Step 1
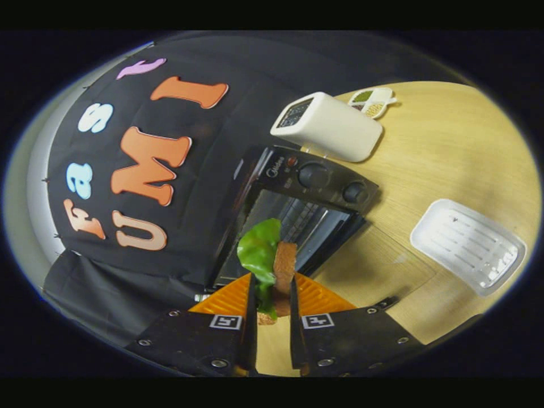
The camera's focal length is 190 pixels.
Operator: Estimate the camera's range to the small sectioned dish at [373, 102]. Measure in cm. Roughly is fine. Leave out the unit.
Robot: 30
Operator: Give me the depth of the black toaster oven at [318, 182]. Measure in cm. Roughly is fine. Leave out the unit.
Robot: 23
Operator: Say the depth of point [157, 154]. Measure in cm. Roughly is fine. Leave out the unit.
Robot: 61
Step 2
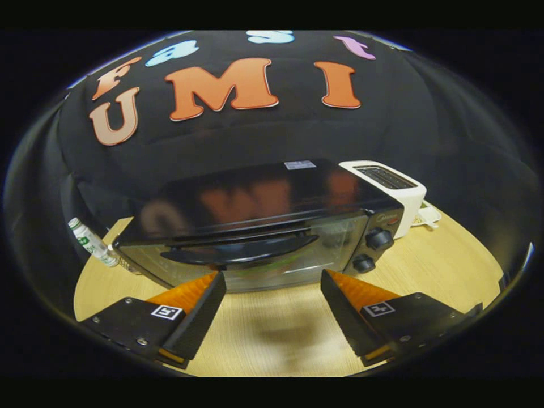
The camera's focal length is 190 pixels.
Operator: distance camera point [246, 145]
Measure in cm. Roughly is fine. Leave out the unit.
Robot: 64
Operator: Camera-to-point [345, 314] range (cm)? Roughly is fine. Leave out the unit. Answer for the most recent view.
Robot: 9
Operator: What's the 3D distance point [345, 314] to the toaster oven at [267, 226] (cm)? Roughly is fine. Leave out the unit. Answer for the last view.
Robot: 12
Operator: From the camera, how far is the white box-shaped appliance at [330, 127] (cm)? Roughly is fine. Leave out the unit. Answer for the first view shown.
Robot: 27
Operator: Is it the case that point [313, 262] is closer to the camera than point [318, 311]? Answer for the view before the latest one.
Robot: No.
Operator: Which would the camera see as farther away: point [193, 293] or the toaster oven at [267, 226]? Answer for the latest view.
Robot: toaster oven at [267, 226]
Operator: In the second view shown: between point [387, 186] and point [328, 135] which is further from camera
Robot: point [328, 135]
